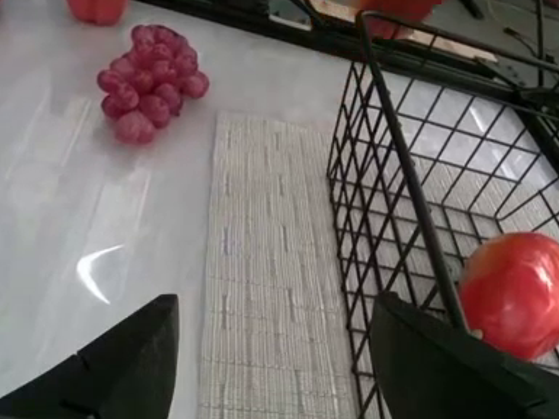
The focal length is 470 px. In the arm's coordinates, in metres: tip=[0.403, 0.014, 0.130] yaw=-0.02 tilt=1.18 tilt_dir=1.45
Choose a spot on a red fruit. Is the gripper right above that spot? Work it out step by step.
Red fruit: pixel (516, 284)
Going straight down, the gripper lands: below the image
Gap right in the image ≈ 0.169 m
Gap up in the image ≈ 0.109 m
Image right, in the arm's axes = (cos(yaw), sin(yaw)) = (cos(-0.02), sin(-0.02)) = (1.000, -0.020)
Image up, in the arm's axes = (-sin(yaw), cos(yaw)) = (0.020, 1.000)
Move = gap right × image right + gap up × image up = 0.169 × (1.000, -0.020) + 0.109 × (0.020, 1.000) = (0.171, 0.106) m
New position = tip + move = (0.403, 0.014) + (0.171, 0.106) = (0.574, 0.120) m
Length of the move = √(0.171² + 0.106²) = 0.201 m
Lined up (within 0.02 m)? 0.201 ≥ 0.02, so no
